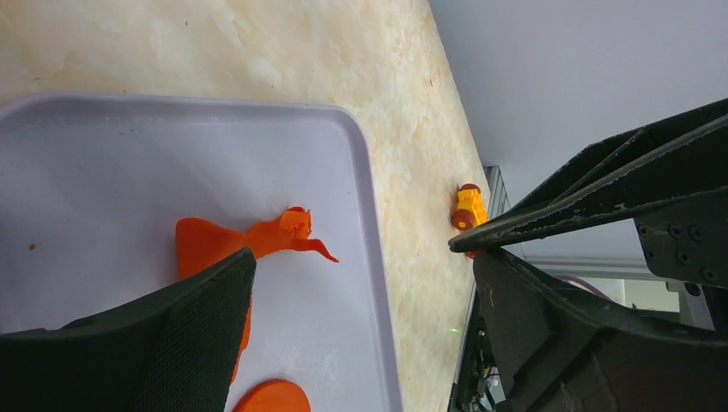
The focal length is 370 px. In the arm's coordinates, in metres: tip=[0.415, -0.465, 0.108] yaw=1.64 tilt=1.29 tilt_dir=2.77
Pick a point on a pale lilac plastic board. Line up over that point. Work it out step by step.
Pale lilac plastic board: at (122, 163)
Where the gripper would land: (239, 259)
Offset right in the image ~ -0.063 m
Offset up in the image ~ 0.035 m
Image right, in the arm's axes = (cos(yaw), sin(yaw)) = (cos(1.64), sin(1.64)) = (-0.069, 0.998)
Image up, in the arm's axes = (-sin(yaw), cos(yaw)) = (-0.998, -0.069)
Move = offset right * image right + offset up * image up = -0.063 * (-0.069, 0.998) + 0.035 * (-0.998, -0.069) = (-0.031, -0.065) m
New position = tip + move = (0.415, -0.465) + (-0.031, -0.065) = (0.384, -0.530) m
Distance to move = sqrt((-0.031)**2 + (-0.065)**2) = 0.072 m
Lined up to begin with (within 0.02 m)? 0.072 >= 0.02, so no
